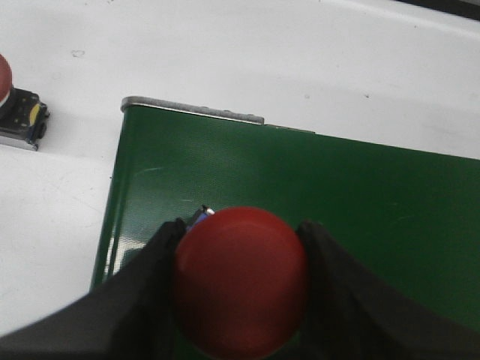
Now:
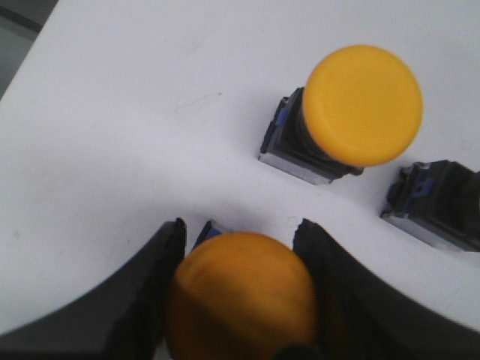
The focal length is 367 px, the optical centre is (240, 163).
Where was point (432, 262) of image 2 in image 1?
[38, 162]
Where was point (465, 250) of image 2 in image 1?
[19, 140]
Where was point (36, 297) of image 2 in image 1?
out of view
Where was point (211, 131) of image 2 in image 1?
out of view
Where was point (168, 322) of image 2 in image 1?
on the gripper
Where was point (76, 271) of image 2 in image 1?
out of view
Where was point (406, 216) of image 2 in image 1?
out of view
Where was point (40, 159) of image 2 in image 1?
out of view
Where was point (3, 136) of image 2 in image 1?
out of view
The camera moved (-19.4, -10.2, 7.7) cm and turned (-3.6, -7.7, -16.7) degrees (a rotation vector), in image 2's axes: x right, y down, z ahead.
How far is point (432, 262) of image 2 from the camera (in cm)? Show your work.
In image 1: (38, 162)
Lens distortion: small
Corrected for the turn = (38, 162) rotated by (3.6, 7.7, 16.7) degrees = (108, 92)
Parallax in x = 108 - 432 = -324 px
Pixels from centre = 108 - 240 = -132 px
Depth = (focal length × move right - pixels from centre × move ahead) / parallax = (367 × (-19.4) - (-132) × 7.7) / (-324) = (-7119.8 - (-1016.4)) / (-324) = -6103.4 / (-324) = 18.8 cm
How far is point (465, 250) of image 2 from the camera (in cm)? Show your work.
In image 1: (19, 140)
Lens distortion: small
Corrected for the turn = (19, 140) rotated by (3.6, 7.7, 16.7) degrees = (97, 67)
Parallax in x = 97 - 465 = -368 px
Pixels from centre = 97 - 240 = -143 px
Depth = (focal length × move right - pixels from centre × move ahead) / parallax = (367 × (-19.4) - (-143) × 7.7) / (-368) = (-7119.8 - (-1101.1)) / (-368) = -6018.7 / (-368) = 16.4 cm
